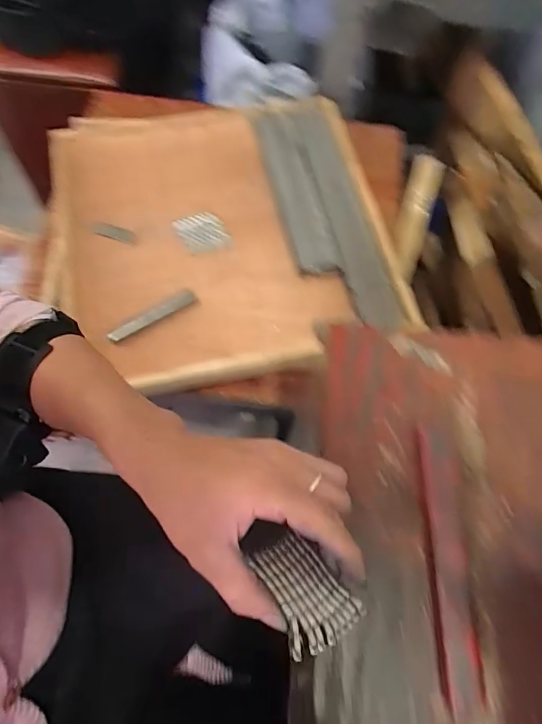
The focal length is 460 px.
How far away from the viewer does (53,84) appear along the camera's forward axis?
918mm

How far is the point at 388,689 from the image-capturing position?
24.9 cm

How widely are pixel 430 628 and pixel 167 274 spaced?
0.454m

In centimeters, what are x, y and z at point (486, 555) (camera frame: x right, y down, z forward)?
(13.0, 11.7, 27.6)

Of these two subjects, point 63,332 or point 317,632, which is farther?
point 63,332

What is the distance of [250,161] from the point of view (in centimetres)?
63.6

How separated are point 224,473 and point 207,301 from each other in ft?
1.154

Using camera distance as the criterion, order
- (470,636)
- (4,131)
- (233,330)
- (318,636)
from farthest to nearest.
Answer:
(4,131)
(233,330)
(470,636)
(318,636)

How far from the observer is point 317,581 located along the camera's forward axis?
0.783ft

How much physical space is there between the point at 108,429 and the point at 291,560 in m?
0.125

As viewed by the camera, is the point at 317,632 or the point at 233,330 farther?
the point at 233,330

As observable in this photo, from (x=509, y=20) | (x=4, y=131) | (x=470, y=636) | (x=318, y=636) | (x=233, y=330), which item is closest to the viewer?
(x=318, y=636)

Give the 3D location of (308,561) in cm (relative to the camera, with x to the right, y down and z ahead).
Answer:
(2.0, 10.6, 24.4)

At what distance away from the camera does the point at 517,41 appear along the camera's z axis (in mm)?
1045

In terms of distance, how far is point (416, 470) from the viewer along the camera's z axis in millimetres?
288

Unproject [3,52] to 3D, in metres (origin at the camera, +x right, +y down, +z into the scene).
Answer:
(-0.559, -0.647, 0.957)

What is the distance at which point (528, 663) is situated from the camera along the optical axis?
258mm

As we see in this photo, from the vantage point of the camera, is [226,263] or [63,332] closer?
[63,332]

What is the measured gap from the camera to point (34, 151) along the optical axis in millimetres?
1045

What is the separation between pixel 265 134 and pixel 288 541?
59.2 cm

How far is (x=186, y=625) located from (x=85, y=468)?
197mm

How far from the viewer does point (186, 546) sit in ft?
0.773
